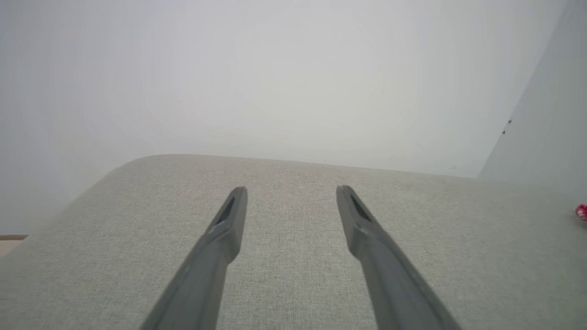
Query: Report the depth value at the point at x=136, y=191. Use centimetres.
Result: 36.6
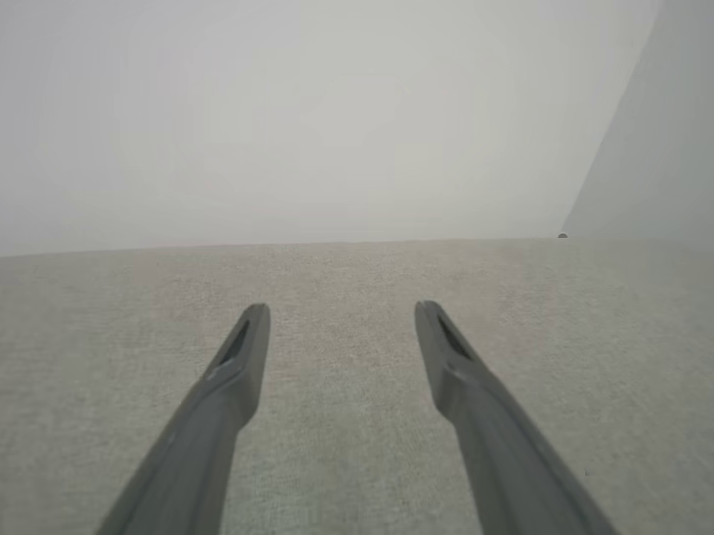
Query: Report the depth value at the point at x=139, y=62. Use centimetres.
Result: 37.9
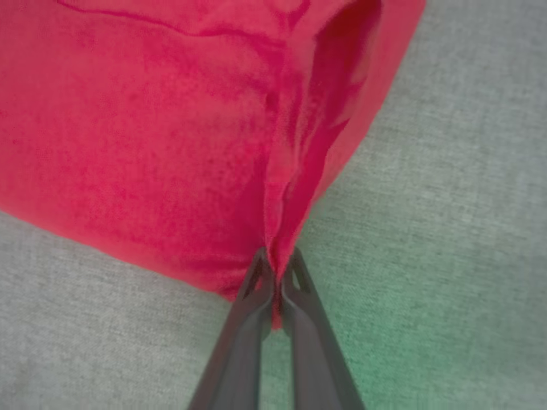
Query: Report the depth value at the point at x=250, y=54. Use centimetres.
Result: 9.4
